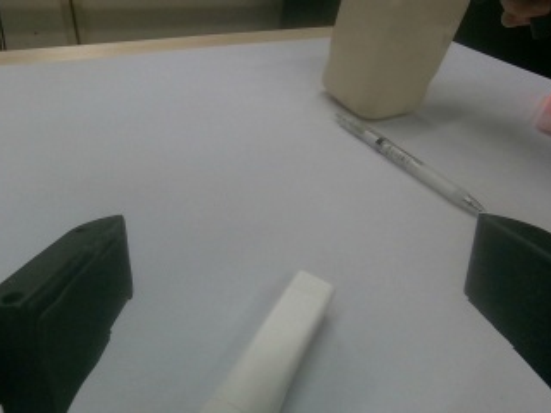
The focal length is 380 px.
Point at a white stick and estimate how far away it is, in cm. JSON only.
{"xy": [276, 343], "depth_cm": 14.4}
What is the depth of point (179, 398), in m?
0.146
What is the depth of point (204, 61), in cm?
40.2
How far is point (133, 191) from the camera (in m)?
0.233
